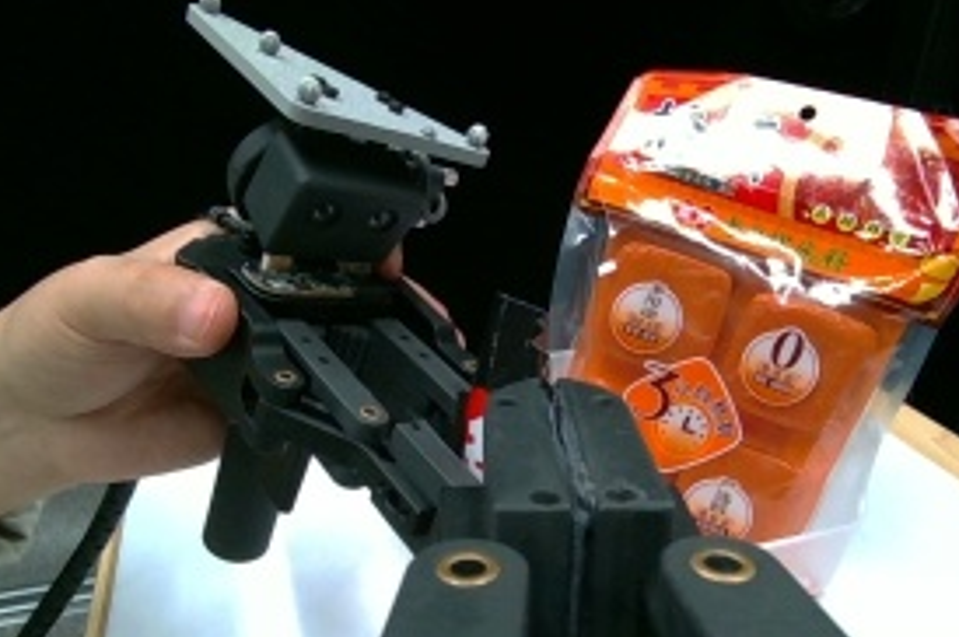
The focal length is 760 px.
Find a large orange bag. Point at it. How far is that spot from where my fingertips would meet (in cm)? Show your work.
Where the fingertips would meet: pixel (545, 433), depth ≈ 11.2 cm
Large orange bag: pixel (740, 299), depth ≈ 36.6 cm
Forward = object depth - fingertip depth = 36.6 - 11.2 = 25.4 cm
Right of the fingertips ≈ 11.4 cm
Down from the fingertips ≈ -4.9 cm
Distance = √(forward² + right² + down²) = √(25.4² + 11.4² + (-4.9)²) = 28.3 cm
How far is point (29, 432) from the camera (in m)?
0.243
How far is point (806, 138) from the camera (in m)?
0.357
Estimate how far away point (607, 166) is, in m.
0.392
